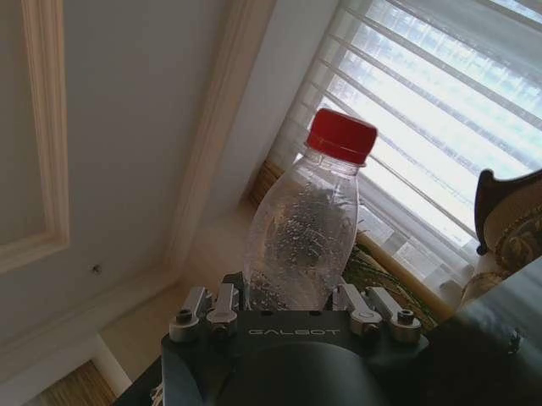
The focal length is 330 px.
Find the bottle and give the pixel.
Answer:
(305,228)

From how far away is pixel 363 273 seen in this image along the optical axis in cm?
221.6
